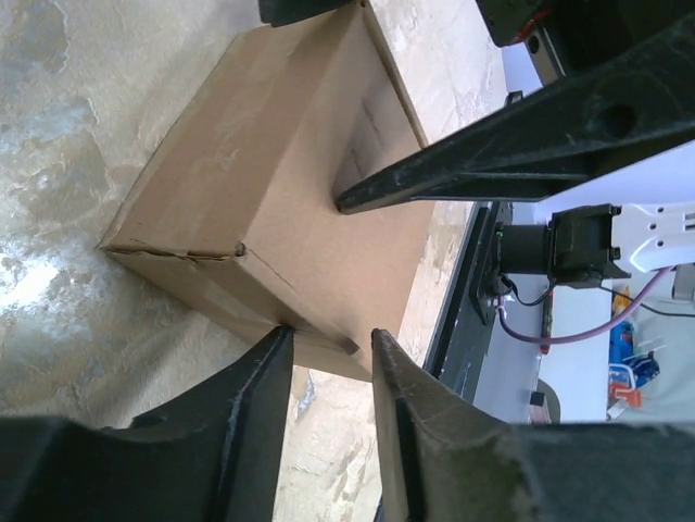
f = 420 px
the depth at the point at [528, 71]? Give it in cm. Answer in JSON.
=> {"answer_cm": 64.8}
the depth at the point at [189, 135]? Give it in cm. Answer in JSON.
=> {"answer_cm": 14.8}
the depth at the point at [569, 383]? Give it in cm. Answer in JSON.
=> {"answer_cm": 157.9}
